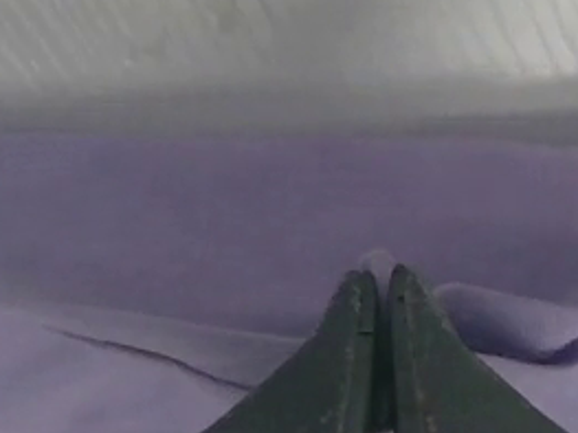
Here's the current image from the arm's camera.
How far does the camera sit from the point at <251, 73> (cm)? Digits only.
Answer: 20.2
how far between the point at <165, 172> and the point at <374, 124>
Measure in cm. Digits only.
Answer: 5.2
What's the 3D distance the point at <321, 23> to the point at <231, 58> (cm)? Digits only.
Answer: 2.3
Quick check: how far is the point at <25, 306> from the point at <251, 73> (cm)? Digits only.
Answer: 8.4
